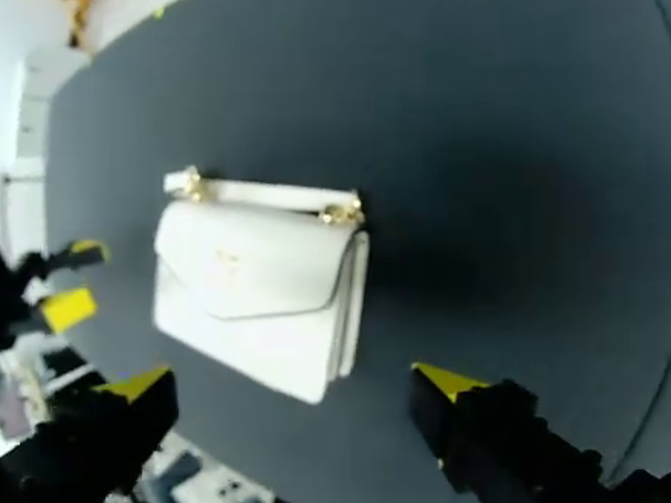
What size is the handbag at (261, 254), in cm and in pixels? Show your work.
Actual size: about 17.0 cm
Opposite edges: (244, 374), (271, 185)
Size in the image = sqrt((271 - 244)^2 + (374 - 185)^2) = 191 px
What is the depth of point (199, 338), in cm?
29.1
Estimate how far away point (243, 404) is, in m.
0.358
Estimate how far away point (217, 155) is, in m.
0.328
